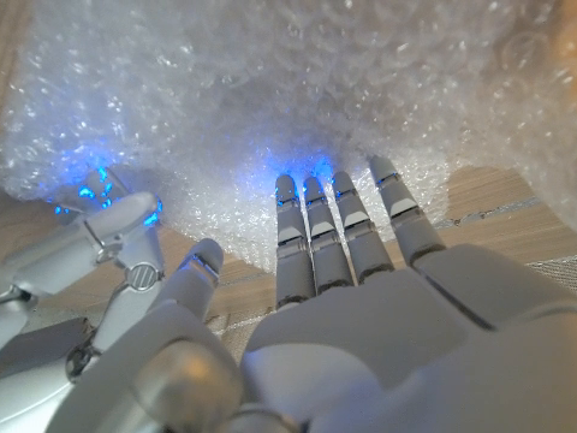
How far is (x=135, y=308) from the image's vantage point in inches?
5.94

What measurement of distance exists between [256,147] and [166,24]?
69 mm

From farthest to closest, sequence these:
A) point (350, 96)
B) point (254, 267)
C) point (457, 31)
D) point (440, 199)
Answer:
point (254, 267)
point (440, 199)
point (350, 96)
point (457, 31)

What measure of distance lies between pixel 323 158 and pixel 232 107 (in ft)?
0.198

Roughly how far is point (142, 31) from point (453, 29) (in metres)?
0.126

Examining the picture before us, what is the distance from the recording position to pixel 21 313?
122 millimetres

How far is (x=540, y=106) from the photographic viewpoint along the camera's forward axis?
0.459ft

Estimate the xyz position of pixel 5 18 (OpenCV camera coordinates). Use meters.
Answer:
(-0.108, -0.069, 0.111)

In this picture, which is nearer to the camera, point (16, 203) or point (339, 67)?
point (339, 67)

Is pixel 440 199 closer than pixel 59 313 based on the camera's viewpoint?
Yes

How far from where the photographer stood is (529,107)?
14.0cm

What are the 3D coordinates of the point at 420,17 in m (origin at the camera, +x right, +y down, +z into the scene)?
(0.052, -0.072, 0.105)

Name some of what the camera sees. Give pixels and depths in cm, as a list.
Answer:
- wrap (289, 84): 12.9 cm

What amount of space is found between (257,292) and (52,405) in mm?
467

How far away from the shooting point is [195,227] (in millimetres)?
229

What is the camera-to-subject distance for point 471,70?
12.1 centimetres

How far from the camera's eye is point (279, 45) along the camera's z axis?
11.4 cm

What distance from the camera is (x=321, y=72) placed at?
124 mm
